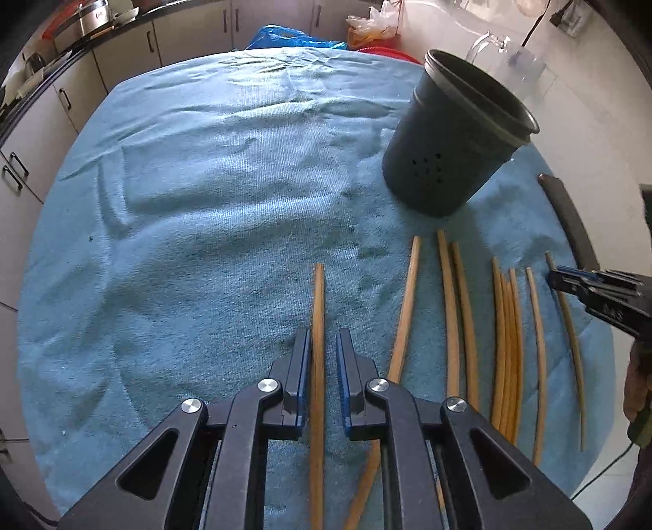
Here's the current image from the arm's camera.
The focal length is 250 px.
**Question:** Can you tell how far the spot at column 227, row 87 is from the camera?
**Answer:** approximately 20.9 centimeters

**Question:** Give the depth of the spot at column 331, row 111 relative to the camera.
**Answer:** approximately 20.5 centimeters

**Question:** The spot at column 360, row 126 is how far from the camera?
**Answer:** approximately 20.2 centimeters

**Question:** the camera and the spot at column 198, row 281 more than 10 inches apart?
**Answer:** no

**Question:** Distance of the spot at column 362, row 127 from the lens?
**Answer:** approximately 20.1 centimeters

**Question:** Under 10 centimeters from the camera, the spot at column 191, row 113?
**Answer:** no

